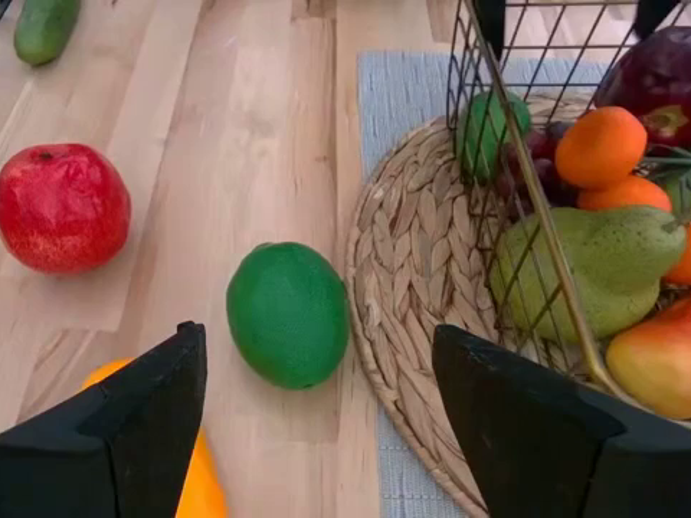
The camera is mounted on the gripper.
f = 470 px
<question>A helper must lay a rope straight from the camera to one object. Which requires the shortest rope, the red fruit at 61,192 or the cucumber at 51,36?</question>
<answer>The red fruit</answer>
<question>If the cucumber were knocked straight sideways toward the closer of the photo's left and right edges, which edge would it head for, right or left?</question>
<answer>Left</answer>
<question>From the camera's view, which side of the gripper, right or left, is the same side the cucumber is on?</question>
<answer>Left</answer>
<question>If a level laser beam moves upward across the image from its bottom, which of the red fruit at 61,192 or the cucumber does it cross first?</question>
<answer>The red fruit</answer>
